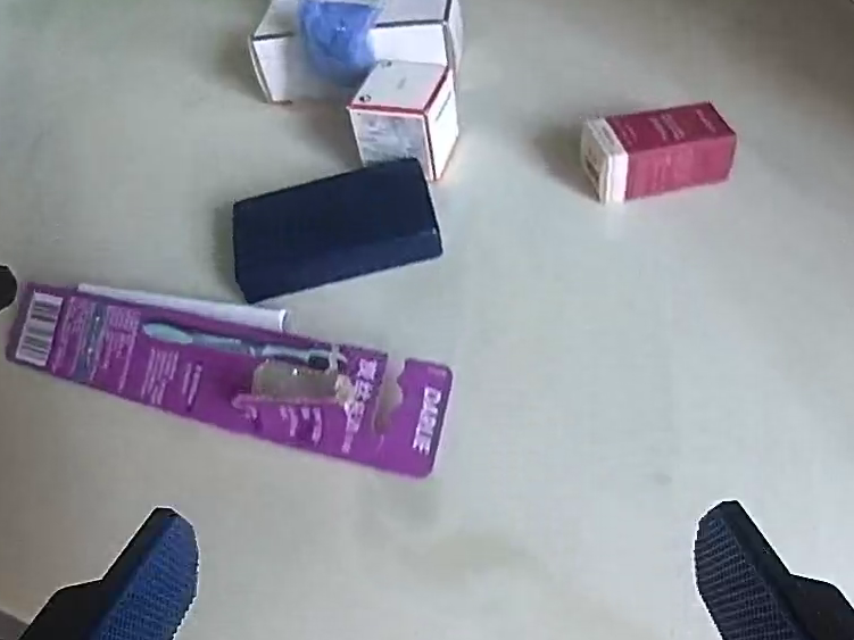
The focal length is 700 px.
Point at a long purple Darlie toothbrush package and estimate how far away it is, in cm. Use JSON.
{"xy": [324, 398], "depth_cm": 24.9}
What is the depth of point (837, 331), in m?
0.26
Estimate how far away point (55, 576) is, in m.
0.23
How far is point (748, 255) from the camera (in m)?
0.29
